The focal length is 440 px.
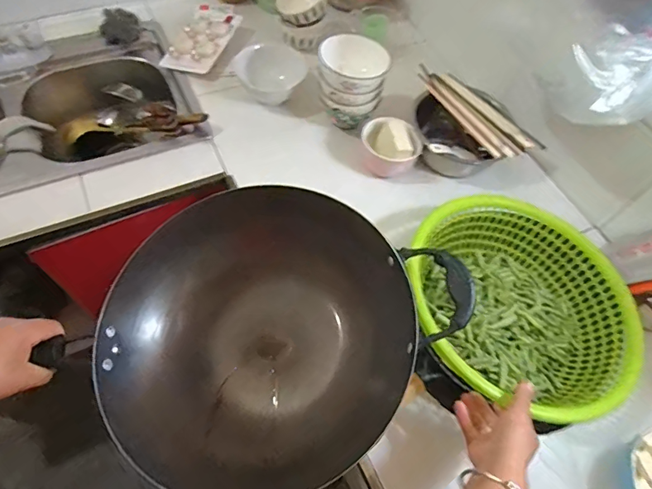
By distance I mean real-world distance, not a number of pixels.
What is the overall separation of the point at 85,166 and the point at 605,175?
0.957 meters

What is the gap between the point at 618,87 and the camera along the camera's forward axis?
0.569 meters

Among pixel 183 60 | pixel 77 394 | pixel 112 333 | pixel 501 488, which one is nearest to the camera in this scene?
pixel 501 488

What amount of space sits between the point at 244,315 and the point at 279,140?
1.465ft

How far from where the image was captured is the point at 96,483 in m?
1.205

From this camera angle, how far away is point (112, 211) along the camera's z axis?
2.533 ft

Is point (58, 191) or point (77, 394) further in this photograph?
point (77, 394)

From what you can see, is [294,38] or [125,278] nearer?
[125,278]

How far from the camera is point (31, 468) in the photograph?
1.212 m

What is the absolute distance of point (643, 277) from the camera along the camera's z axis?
2.247ft

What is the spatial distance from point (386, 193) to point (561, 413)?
1.638 feet

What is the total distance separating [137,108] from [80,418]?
91.2cm

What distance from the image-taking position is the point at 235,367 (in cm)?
54.6

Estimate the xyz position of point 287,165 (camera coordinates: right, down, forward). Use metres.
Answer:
(-0.079, -0.161, 0.895)

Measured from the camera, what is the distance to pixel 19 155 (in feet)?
2.658

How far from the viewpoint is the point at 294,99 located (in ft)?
2.915

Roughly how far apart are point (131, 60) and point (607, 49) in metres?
0.921

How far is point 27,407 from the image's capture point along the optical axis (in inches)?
50.10

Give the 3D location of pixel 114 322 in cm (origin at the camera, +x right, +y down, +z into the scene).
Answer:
(-24.4, 9.0, 50.6)

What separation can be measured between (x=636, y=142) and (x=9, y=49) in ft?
3.954

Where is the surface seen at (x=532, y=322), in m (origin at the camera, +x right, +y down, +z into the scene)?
(0.321, 0.122, 0.683)

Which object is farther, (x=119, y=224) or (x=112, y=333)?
(x=119, y=224)

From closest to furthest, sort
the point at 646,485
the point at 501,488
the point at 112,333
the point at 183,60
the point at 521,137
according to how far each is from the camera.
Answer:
the point at 501,488 → the point at 112,333 → the point at 646,485 → the point at 521,137 → the point at 183,60
